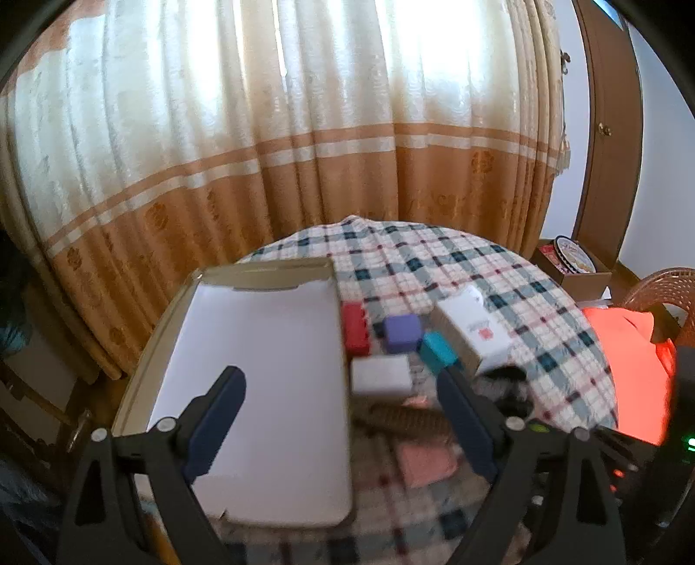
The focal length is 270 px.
depth to point <199, 417>: 7.1 cm
depth to point <152, 287>: 69.0 cm
depth to point <211, 234>: 58.8 cm
